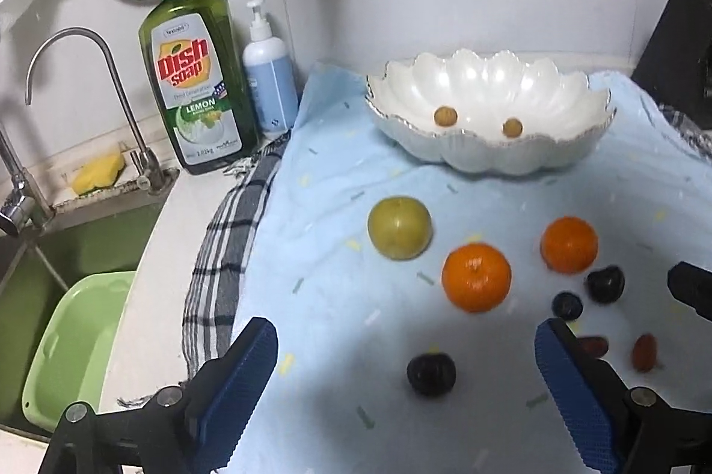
Estimate the width of the round orange fruit near <475, 278>: is it above 7.2 cm?
No
Is the yellow-green round fruit near <398, 223> farther from the camera than the sink tap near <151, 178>? Answer farther if so, closer if not.
closer
camera-relative depth of the sink tap versus the round orange fruit near <475, 278>: closer or farther?
farther
On screen, must the sink tap move down or up to reach the round orange fruit near <475, 278>?
down
To bring the yellow-green round fruit near <398, 223> to the sink tap, should the robot move it toward the left or the right side of the image?
left
To reach the round orange fruit near <475, 278>, which way would the sink tap need to slide across the image, right or left?
right
Quick check: is the yellow-green round fruit near <398, 223> more than 8 cm wide?
No
